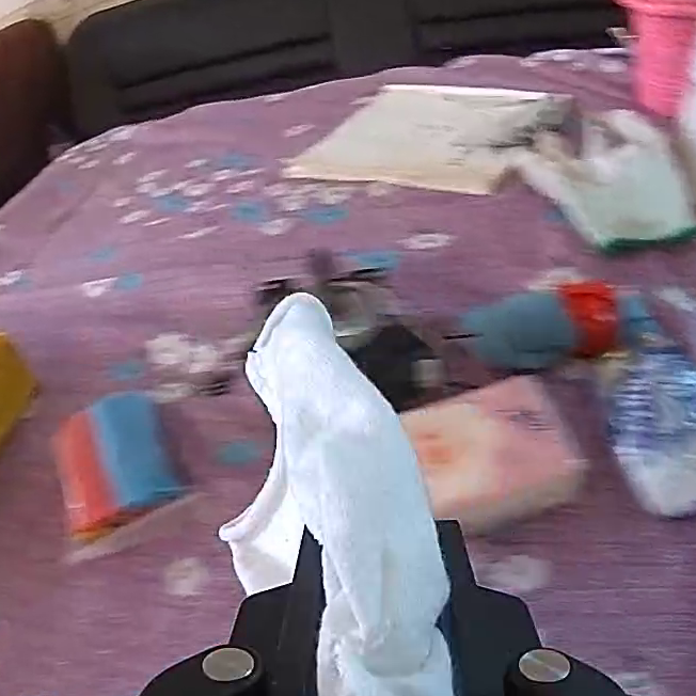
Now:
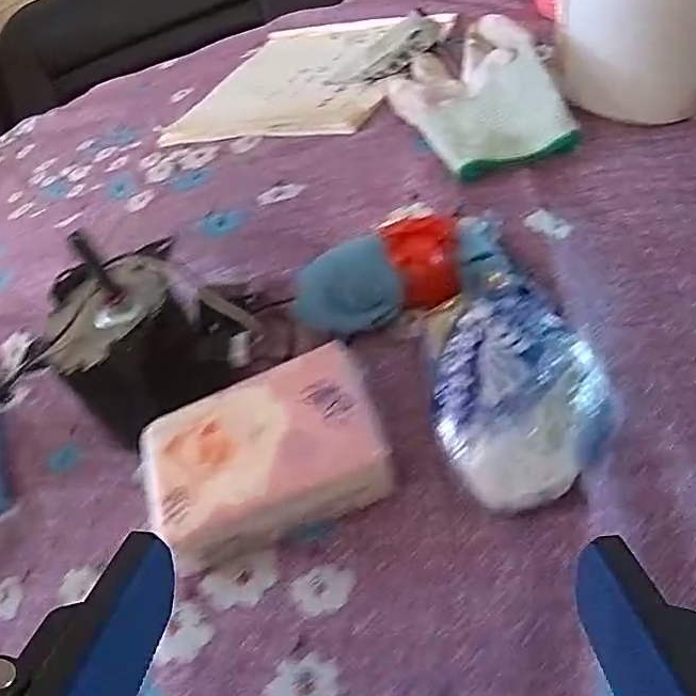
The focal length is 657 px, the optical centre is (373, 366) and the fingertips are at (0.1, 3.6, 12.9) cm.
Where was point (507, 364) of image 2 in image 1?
[675, 405]
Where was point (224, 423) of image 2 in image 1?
[442, 432]
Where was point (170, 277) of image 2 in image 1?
[387, 302]
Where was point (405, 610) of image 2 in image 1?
[591, 589]
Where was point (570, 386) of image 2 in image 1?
out of view
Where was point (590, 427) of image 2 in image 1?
out of view
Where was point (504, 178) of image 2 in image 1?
[635, 256]
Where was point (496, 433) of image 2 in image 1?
[668, 456]
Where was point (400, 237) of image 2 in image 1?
[575, 296]
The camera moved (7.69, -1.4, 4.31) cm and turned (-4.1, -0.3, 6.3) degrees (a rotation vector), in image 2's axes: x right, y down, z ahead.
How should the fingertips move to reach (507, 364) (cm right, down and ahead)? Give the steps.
In image 1: (675, 405)
Lens distortion: too large to triangulate
Depth by eye ≈ 18.8 cm
Right of the camera = (x - centre x) × depth / focal length = (507 - 373) × 18.8 / 657 = 3.8 cm
Down from the camera = (y - centre y) × depth / focal length = (364 - 366) × 18.8 / 657 = -0.1 cm
Offset = (right, down, depth) - fingertips = (3.8, -0.1, 18.8) - (0.1, 3.6, 12.9) = (3.7, -3.7, 5.9) cm
Between the fingers? no
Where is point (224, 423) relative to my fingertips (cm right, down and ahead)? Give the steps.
In image 1: (442, 432)
Lens distortion: small
Corrected for the turn = (442, 432) rotated by (4.1, 0.3, -6.3) degrees = (449, 377)
Parallax in x = 449 - 224 = 225 px
Pixels from centre = 449 - 373 = 76 px
Depth = (focal length × move right - pixels from centre × move ahead) / parallax = (657 × 7.69 - 76 × 4.31) / 225 = (5052.33 - 327.56) / 225 = 4724.77 / 225 = 21.0 cm
Right of the camera = (x - centre x) × depth / focal length = (224 - 373) × 21.0 / 657 = -4.8 cm
Down from the camera = (y - centre y) × depth / focal length = (423 - 366) × 21.0 / 657 = 1.8 cm
Offset = (right, down, depth) - fingertips = (-4.8, 1.8, 21.0) - (0.1, 3.6, 12.9) = (-4.9, -1.8, 8.1) cm
Between the fingers? no
